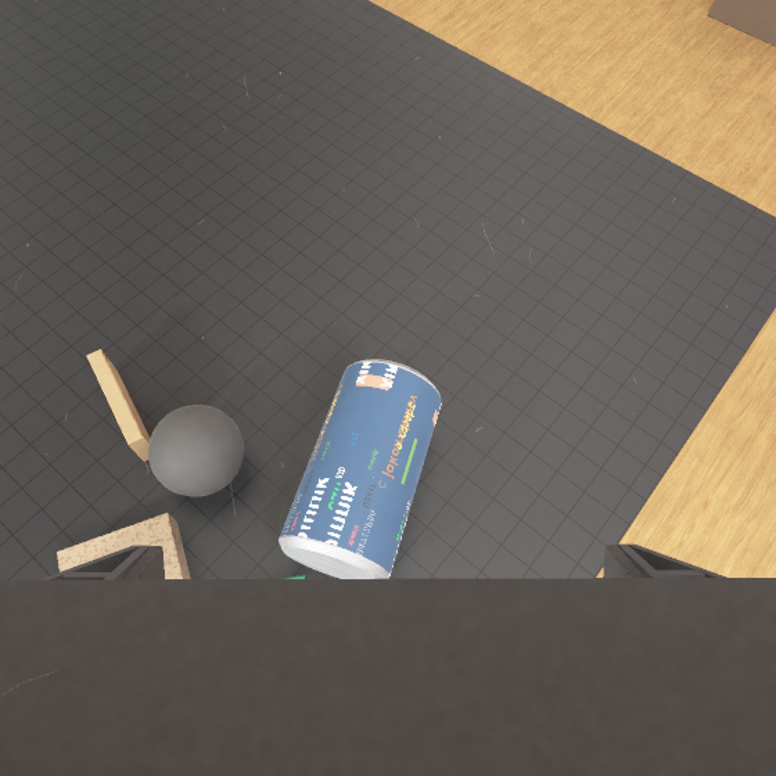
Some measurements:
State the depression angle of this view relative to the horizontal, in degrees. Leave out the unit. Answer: 62
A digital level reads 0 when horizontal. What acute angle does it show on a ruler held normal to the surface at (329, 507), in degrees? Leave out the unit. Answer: 77
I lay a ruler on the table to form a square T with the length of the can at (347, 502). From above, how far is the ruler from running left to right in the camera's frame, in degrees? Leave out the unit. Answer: 15
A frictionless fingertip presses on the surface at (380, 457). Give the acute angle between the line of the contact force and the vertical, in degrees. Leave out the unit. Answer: 18
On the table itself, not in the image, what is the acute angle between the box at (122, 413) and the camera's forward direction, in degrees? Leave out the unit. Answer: 35
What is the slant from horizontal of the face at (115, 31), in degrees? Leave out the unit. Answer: 0
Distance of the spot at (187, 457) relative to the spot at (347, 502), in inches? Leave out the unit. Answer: 4
